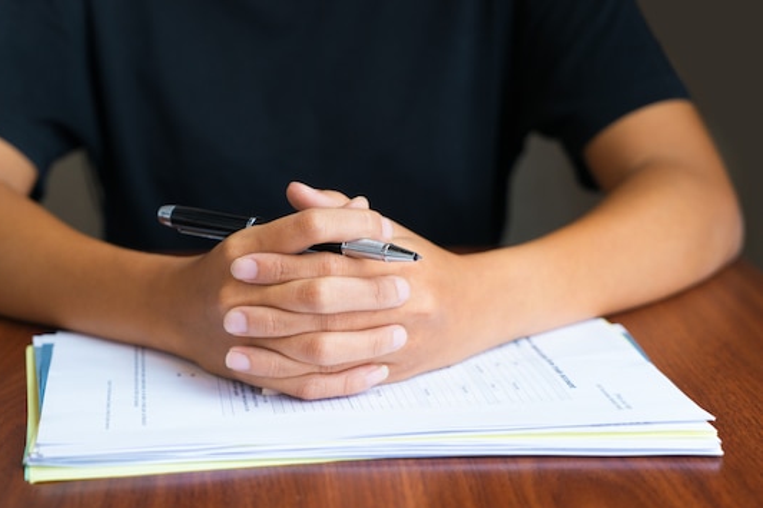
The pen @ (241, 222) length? Approximately 5.0 in.
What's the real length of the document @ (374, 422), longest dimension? Approximately 11.5 in.
